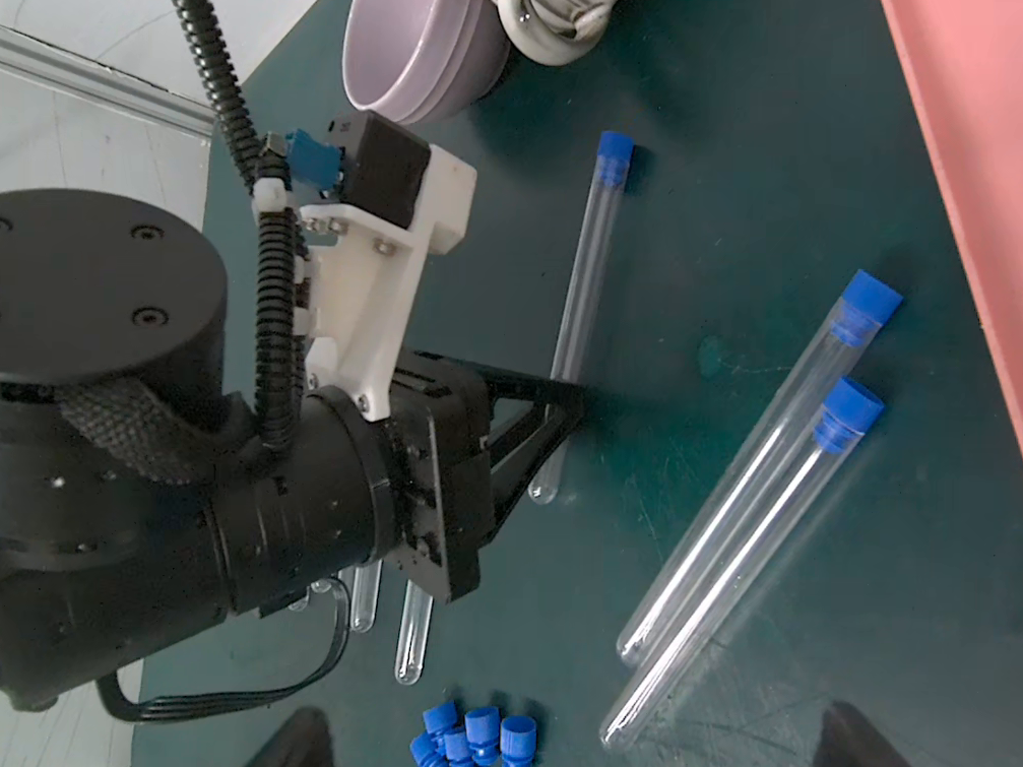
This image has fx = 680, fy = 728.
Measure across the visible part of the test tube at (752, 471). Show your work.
Real size ≈ 16.4 cm
Opposite edges: (624, 661), (881, 283)
Apparent size = √((881 - 624)² + (661 - 283)²) = 457 px
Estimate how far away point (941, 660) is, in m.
0.20
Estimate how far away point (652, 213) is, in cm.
30.8
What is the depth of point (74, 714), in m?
0.73
